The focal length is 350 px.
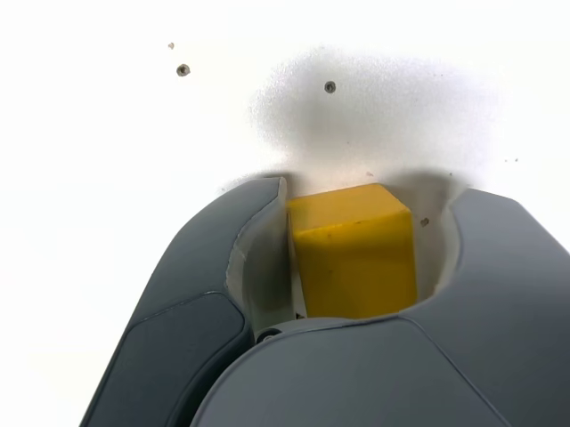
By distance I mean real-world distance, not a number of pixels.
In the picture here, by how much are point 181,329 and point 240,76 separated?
10.1 cm

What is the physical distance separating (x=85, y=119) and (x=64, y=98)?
1.1 cm

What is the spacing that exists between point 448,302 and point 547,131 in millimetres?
124

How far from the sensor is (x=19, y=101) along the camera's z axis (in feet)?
0.443

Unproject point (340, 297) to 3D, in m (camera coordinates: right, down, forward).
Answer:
(0.019, 0.028, 0.116)

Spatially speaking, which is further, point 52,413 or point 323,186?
point 52,413

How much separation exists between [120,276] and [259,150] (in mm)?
87

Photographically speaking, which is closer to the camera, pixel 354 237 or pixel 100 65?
pixel 354 237

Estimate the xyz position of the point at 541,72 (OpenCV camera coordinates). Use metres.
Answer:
(0.103, -0.056, 0.136)

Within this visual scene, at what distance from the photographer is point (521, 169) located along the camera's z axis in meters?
0.148

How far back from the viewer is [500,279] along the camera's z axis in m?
0.068

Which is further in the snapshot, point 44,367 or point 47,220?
point 44,367

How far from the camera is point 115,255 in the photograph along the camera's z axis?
0.156 metres

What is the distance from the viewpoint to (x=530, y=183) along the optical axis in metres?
0.151

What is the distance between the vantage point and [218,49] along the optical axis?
0.131 meters

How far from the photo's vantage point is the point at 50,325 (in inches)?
6.57

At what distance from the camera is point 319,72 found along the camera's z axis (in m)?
0.134

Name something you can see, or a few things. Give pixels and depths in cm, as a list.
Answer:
- yellow cube (355, 250): 11.2 cm
